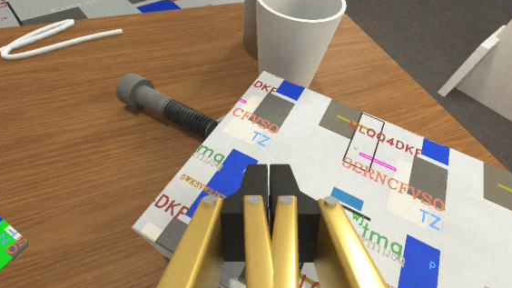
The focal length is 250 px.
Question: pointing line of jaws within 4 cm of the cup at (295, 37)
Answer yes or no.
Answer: No

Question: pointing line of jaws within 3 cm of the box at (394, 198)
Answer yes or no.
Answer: No

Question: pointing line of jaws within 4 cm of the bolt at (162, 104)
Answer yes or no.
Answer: No

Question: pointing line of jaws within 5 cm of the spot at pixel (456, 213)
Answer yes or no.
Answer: No

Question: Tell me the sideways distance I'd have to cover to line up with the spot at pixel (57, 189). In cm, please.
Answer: left by 16.7

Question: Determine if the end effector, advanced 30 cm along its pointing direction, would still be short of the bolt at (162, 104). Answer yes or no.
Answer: No

